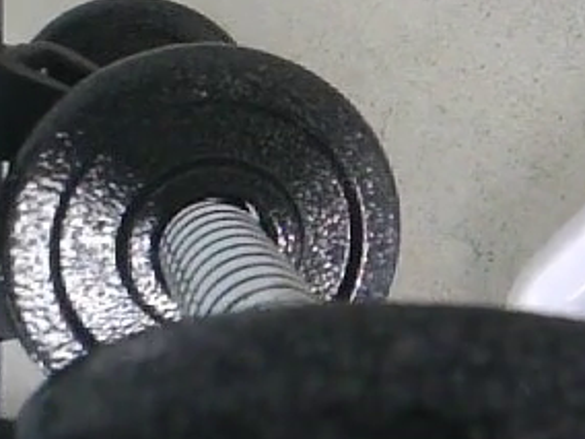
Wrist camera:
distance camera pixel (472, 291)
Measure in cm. 31.2
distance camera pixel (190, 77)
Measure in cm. 19.5
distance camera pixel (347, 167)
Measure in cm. 20.7
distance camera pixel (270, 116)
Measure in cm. 19.9
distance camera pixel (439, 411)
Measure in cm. 6.9
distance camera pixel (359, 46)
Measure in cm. 35.4
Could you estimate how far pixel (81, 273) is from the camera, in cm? 20.0
